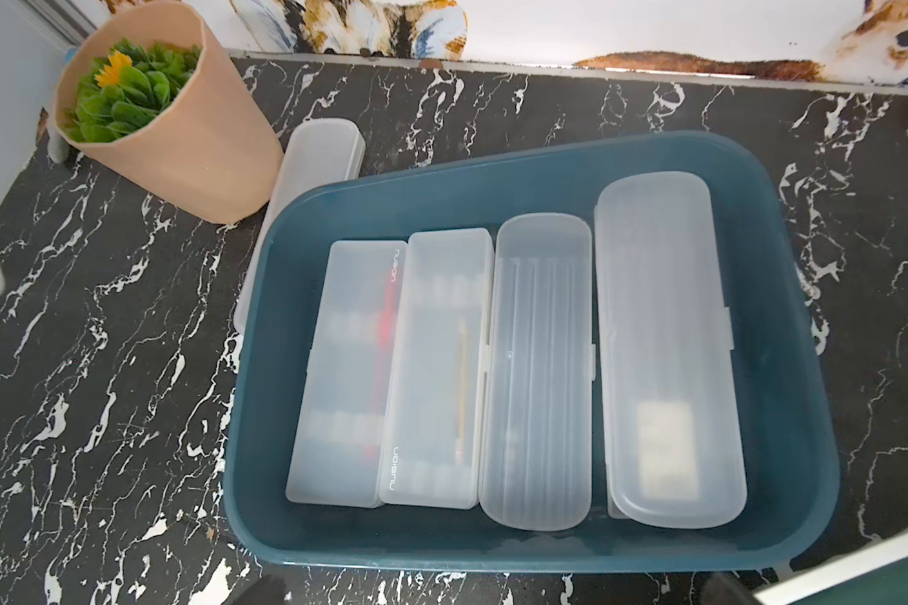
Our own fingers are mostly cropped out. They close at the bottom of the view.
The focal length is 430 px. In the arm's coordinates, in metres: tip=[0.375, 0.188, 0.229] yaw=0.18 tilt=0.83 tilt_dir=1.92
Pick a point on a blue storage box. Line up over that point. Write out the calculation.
Blue storage box: at (498, 553)
Where the gripper would land: (551, 549)
Offset right in the picture ≈ -0.029 m
Offset up in the picture ≈ -0.001 m
Picture right, in the arm's axes = (cos(yaw), sin(yaw)) = (cos(0.18), sin(0.18)) = (0.984, 0.179)
Picture up, in the arm's axes = (-sin(yaw), cos(yaw)) = (-0.179, 0.984)
Move = offset right × picture right + offset up × picture up = -0.029 × (0.984, 0.179) + (-0.001) × (-0.179, 0.984) = (-0.028, -0.006) m
New position = tip + move = (0.375, 0.188) + (-0.028, -0.006) = (0.347, 0.182) m
Length of the move = √((-0.028)² + (-0.006)²) = 0.029 m
Lined up already (within 0.02 m)? 0.029 ≥ 0.02, so no
